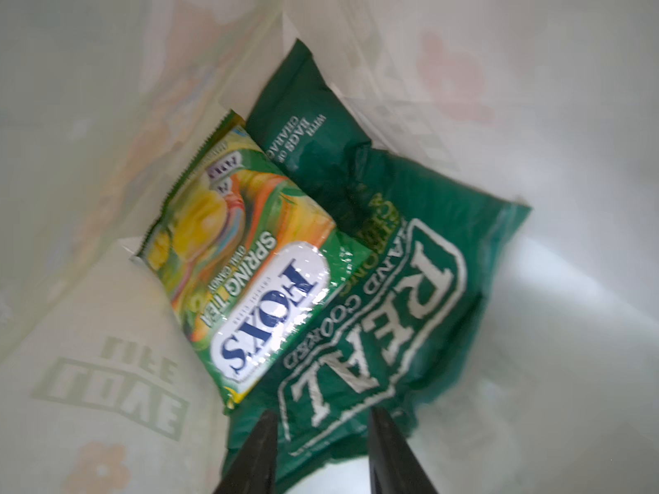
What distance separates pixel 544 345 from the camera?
148 millimetres

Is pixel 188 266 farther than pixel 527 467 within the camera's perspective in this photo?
Yes

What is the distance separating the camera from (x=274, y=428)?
8.2 cm

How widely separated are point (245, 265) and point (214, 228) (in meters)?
0.036

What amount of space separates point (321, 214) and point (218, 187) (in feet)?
0.250

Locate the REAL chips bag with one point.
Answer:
(391, 299)

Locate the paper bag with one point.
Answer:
(69, 342)

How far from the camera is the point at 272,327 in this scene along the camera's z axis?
16.4 cm

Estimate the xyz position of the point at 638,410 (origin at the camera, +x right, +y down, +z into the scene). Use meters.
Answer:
(0.142, 0.070, 0.126)

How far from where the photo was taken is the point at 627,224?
0.464 ft

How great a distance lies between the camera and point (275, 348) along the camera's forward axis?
16.3 cm

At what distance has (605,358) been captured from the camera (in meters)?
0.135

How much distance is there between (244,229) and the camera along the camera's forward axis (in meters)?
0.174

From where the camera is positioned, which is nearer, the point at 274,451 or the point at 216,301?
the point at 274,451

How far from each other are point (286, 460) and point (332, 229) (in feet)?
0.393

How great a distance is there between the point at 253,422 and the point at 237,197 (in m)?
0.134

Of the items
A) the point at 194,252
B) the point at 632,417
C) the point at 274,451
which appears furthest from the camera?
the point at 194,252

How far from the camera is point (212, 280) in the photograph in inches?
6.95

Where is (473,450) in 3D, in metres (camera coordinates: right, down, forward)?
(0.081, 0.107, 0.151)
